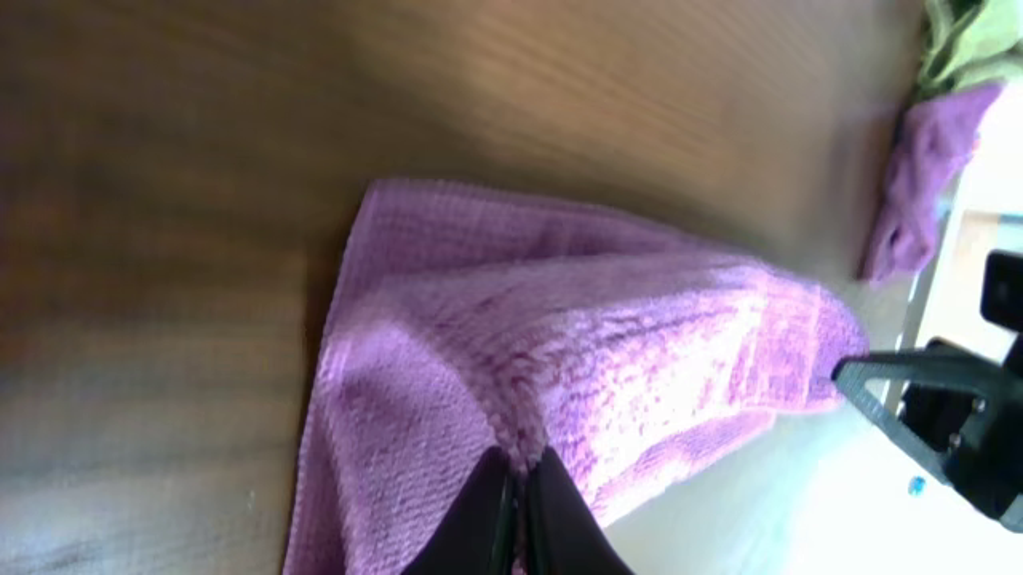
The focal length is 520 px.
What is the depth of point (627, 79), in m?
0.183
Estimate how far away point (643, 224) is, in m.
0.208
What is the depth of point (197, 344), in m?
0.103
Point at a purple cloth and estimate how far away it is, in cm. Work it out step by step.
Position in the image: (932, 152)
Opposite edges: (881, 280), (956, 93)
Size in the image = √((956 − 881)² + (280 − 93)²) = 201 px
True size ≈ 18.5 cm
Depth = focal length × true size / size in the image = 520 × 18.5 / 201 = 47.9 cm
